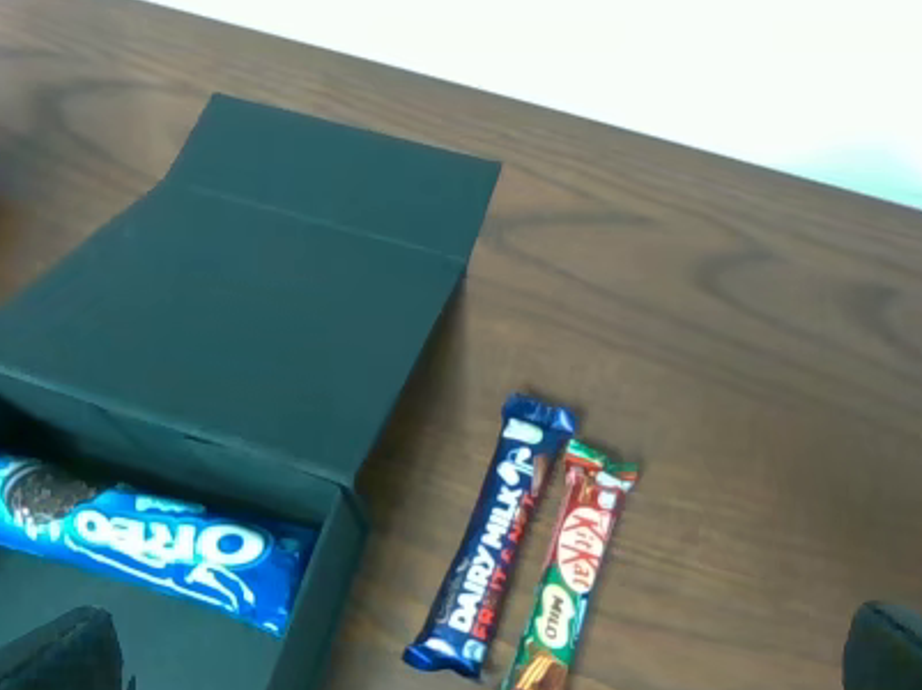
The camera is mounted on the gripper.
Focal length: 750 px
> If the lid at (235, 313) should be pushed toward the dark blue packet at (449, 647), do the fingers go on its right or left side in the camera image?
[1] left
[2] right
1
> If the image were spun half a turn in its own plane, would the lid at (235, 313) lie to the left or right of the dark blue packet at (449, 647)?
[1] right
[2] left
1
